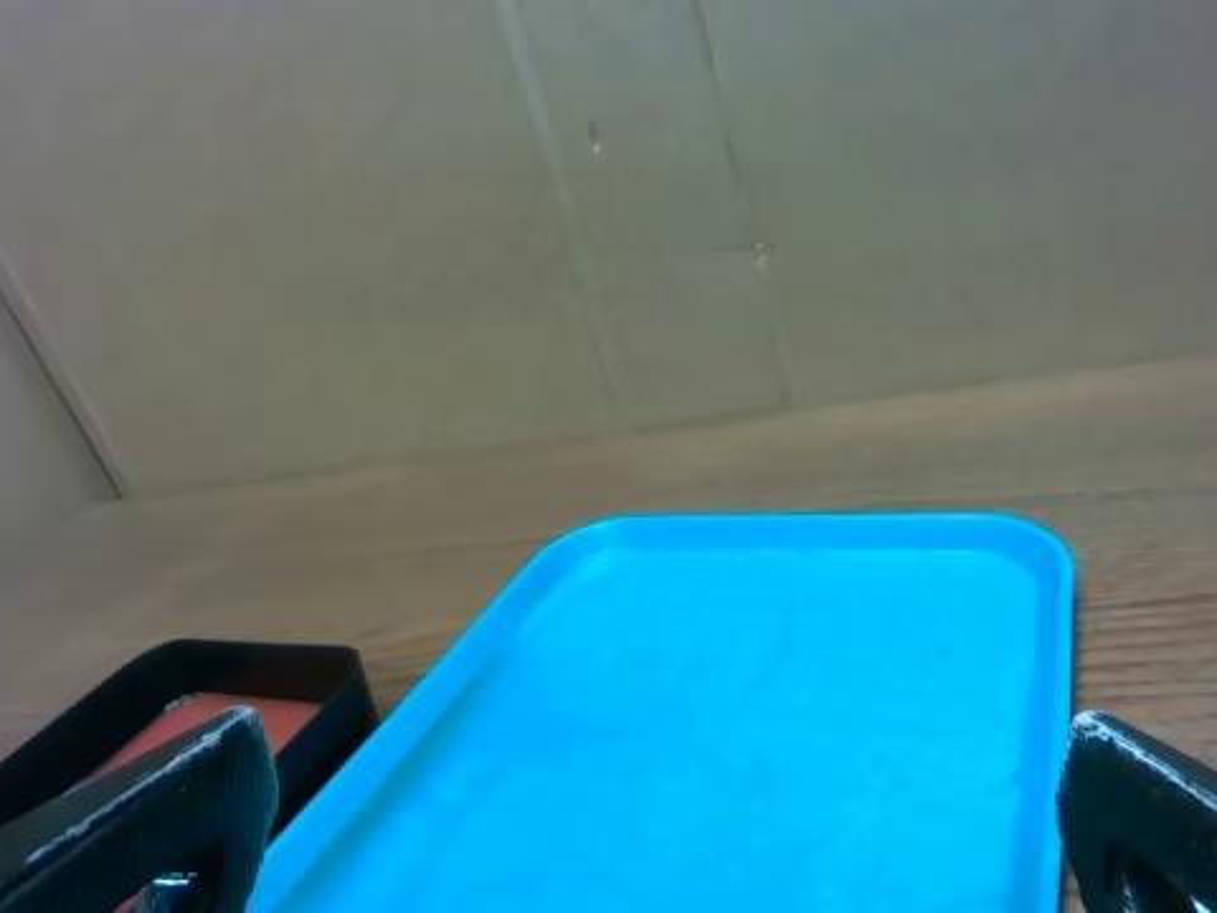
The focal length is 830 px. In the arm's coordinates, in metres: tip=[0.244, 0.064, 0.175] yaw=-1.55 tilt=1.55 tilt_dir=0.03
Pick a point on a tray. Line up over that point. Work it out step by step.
Tray: pixel (739, 718)
Where the gripper would land: below the picture
Error right in the picture ~ -0.021 m
Error up in the picture ~ 0.199 m
Picture right, in the arm's axes = (cos(yaw), sin(yaw)) = (cos(-1.55), sin(-1.55)) = (0.021, -1.000)
Picture up, in the arm's axes = (-sin(yaw), cos(yaw)) = (1.000, 0.021)
Move = error right * picture right + error up * picture up = -0.021 * (0.021, -1.000) + 0.199 * (1.000, 0.021) = (0.199, 0.025) m
New position = tip + move = (0.244, 0.064) + (0.199, 0.025) = (0.443, 0.089) m
Distance to move = sqrt(0.199**2 + 0.025**2) = 0.201 m
Lined up before the move (within 0.02 m)? 0.201 >= 0.02, so no
